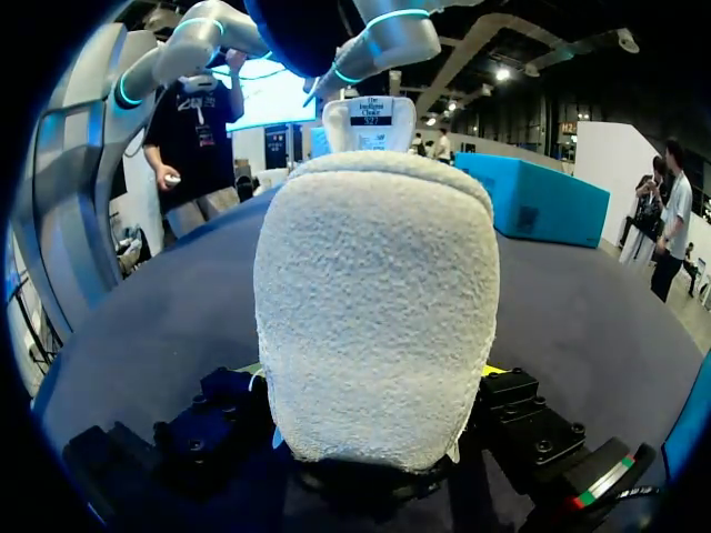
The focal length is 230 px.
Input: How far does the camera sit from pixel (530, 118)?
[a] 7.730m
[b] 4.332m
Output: b
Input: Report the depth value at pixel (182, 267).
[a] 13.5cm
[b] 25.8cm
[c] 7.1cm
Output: b
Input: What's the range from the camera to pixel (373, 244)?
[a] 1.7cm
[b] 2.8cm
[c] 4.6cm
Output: c
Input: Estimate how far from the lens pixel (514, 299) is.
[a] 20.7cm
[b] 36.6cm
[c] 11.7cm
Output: a
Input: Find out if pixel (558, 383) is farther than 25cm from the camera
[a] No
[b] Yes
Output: a
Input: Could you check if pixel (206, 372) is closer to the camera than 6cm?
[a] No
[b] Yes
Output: a
